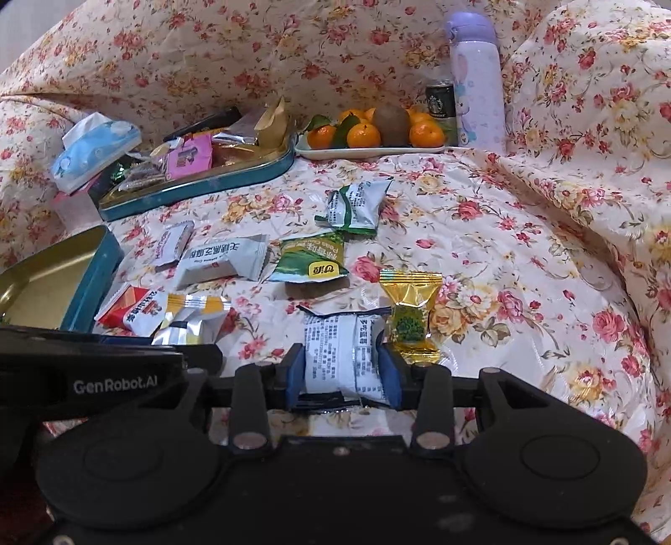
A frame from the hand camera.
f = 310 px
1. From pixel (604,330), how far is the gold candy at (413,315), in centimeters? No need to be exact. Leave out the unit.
14
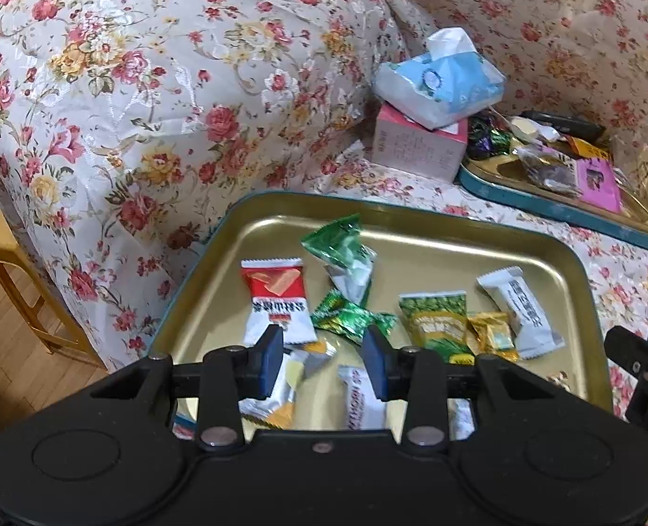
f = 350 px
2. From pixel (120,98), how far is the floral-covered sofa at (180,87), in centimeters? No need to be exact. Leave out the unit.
4
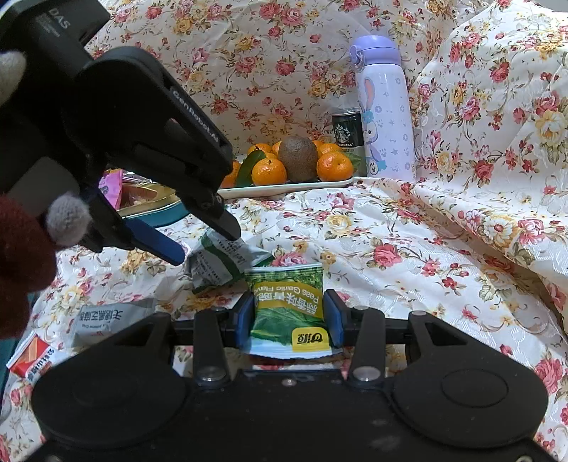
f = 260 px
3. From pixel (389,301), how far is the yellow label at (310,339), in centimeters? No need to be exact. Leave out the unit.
8
